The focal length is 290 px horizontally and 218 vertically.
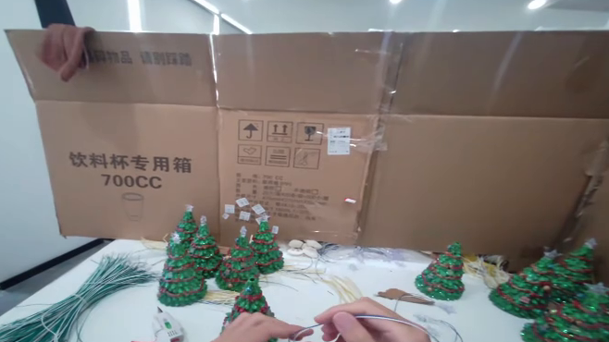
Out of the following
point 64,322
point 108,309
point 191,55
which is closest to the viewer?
point 64,322

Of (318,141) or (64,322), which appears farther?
(318,141)

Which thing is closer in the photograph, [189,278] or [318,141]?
[189,278]

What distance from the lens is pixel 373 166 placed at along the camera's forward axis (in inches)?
28.16

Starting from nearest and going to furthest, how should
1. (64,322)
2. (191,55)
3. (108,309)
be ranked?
(64,322) → (108,309) → (191,55)

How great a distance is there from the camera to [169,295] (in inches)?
20.58

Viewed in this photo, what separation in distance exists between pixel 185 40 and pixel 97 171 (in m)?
0.484

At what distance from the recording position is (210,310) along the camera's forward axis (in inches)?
20.38

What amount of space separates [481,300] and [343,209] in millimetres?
408

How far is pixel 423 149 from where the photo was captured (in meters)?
0.698

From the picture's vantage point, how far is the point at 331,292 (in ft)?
2.020

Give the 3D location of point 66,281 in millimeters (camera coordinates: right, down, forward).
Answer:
(-523, 321, 565)

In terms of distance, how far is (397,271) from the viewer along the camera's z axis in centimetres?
74.0

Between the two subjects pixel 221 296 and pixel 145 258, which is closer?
pixel 221 296

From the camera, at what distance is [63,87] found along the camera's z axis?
690mm

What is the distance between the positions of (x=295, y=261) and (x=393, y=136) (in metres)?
0.478

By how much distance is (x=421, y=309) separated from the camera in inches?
23.13

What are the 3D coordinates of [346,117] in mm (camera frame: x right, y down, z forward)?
(92, -154, 683)

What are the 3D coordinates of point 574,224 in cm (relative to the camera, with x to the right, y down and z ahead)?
(63.9, 17.2, 72.0)

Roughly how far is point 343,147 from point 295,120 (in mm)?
140

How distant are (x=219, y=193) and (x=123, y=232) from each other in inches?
13.10

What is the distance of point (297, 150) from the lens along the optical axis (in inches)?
28.15

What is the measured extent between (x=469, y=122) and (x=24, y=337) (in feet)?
3.187
